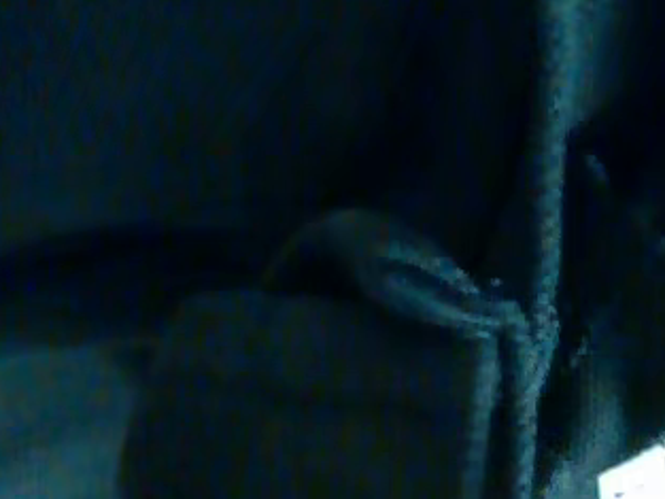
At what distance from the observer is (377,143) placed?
0.122 meters

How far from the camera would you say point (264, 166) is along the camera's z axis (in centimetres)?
12.5

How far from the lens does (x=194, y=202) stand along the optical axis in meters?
0.126

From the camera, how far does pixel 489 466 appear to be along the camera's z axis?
7.6cm

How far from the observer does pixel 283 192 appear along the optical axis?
12.7cm

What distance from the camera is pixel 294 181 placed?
126mm
